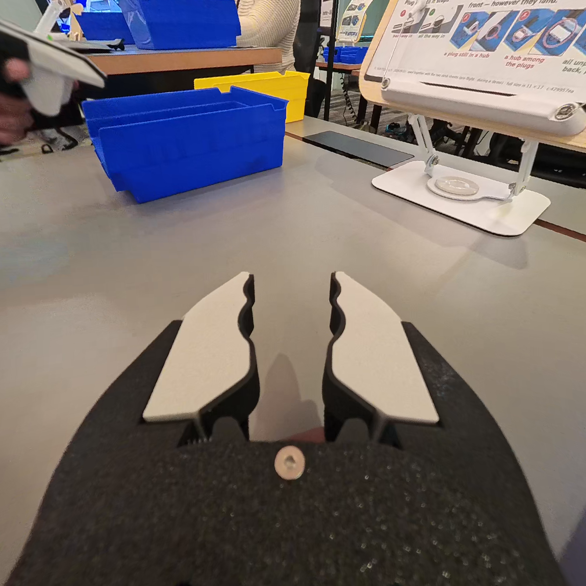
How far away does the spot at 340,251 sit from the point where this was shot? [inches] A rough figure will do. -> 12
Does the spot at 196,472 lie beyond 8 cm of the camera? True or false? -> false
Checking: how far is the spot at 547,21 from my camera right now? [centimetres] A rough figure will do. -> 22
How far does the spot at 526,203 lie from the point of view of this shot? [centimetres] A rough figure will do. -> 36
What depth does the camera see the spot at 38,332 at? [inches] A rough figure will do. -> 9
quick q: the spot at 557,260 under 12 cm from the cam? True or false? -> false
